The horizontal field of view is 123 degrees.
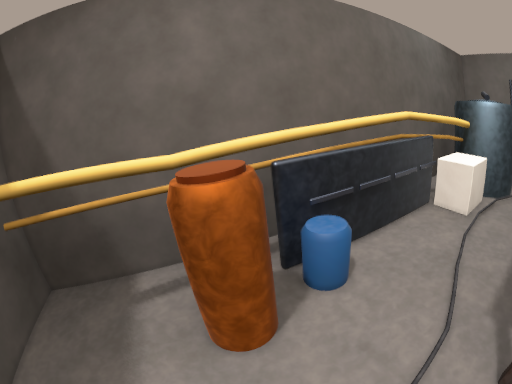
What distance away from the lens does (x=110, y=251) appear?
3.740 ft

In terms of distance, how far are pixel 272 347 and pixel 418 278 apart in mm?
730

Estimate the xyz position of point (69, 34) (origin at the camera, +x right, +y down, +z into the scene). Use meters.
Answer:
(-0.972, -0.821, 0.774)

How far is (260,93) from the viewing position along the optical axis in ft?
4.133

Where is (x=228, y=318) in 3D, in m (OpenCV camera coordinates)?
(-0.083, 0.383, 0.649)

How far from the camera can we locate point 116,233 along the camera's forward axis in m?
1.135

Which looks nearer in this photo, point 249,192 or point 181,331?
point 249,192

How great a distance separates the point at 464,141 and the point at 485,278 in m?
1.488

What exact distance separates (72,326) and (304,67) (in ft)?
6.309

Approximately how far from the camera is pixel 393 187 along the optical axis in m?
1.328

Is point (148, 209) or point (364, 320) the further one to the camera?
point (148, 209)

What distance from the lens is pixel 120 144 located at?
104.8 cm

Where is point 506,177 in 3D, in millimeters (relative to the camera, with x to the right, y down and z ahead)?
(2256, -131, 1288)

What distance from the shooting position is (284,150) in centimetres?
139.9

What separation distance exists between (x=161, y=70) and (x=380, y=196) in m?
1.404

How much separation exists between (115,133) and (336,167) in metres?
1.109

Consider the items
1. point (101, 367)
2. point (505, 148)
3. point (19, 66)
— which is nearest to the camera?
point (101, 367)

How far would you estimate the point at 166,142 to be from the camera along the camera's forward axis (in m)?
1.138

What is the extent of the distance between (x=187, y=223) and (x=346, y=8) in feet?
6.019

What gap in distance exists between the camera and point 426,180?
149.3cm

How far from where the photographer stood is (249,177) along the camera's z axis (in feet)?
1.979

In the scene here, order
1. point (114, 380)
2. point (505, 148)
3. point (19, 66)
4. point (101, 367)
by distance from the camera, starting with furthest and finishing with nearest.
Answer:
1. point (505, 148)
2. point (19, 66)
3. point (101, 367)
4. point (114, 380)

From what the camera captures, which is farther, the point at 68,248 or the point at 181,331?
the point at 68,248
